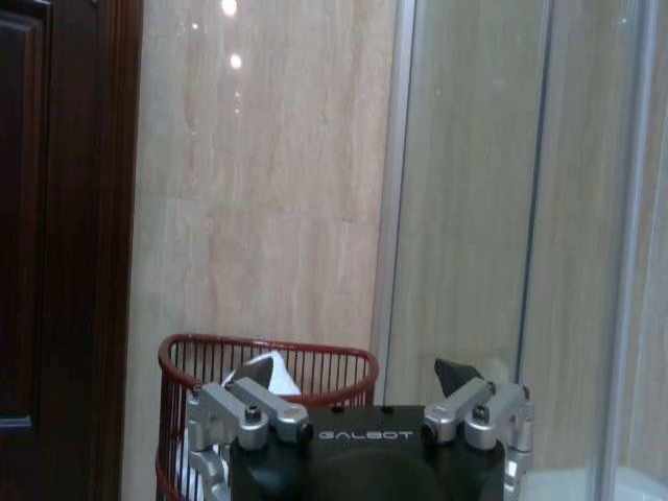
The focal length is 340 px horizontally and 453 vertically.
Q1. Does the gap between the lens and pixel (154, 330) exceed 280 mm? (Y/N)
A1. Y.

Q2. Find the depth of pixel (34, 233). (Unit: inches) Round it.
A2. Its depth is about 27 in.

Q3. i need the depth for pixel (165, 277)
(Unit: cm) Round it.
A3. It's 65 cm away.

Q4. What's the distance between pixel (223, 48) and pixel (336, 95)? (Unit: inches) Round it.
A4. Around 9 in.

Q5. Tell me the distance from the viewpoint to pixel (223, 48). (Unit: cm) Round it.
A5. 65 cm or so.

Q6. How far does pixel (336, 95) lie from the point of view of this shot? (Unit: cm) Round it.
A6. It's 71 cm away.

